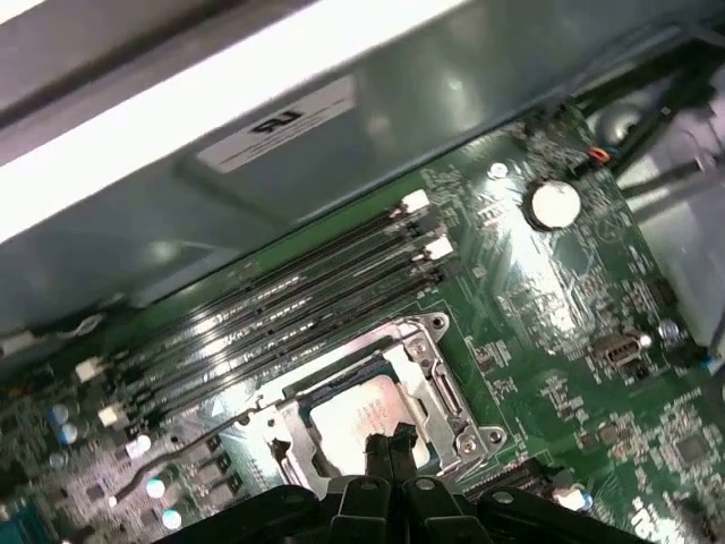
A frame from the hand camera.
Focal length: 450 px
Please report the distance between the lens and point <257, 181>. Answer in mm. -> approximately 109 millimetres
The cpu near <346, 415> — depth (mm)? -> approximately 188 millimetres
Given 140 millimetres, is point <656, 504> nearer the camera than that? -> no
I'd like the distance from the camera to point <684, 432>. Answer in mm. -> approximately 195 millimetres
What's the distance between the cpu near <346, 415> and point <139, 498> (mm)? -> approximately 101 millimetres
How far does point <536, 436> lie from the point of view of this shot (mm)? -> approximately 195 millimetres
